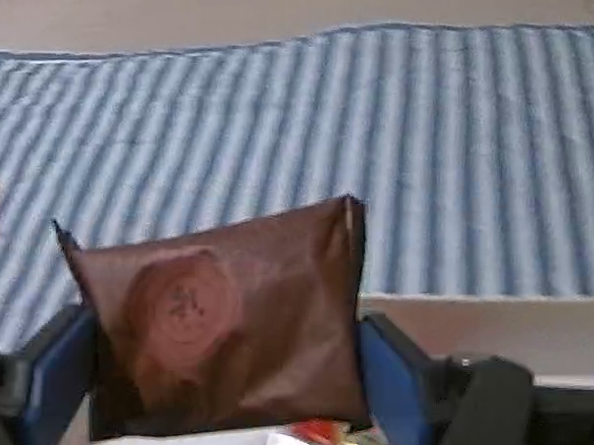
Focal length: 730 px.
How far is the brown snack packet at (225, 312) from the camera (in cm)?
13.5
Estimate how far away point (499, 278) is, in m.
0.386
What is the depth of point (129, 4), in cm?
74.7
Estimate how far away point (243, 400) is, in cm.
12.6
